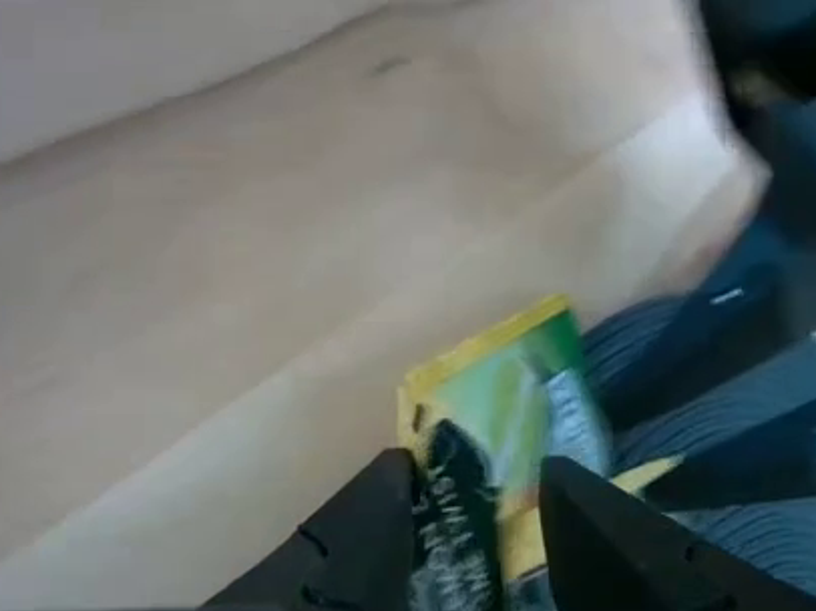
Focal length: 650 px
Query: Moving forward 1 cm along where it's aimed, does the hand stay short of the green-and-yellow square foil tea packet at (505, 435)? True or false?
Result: true
